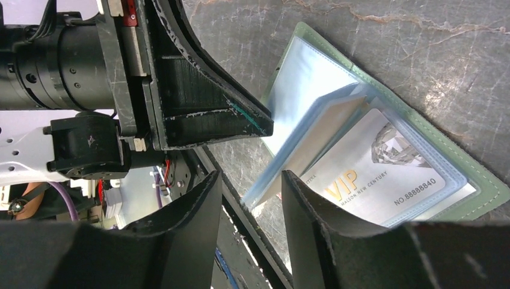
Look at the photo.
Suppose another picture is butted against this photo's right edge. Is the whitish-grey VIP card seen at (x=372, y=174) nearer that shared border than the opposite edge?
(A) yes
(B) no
(A)
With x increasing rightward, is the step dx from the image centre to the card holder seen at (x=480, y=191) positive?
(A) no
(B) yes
(B)
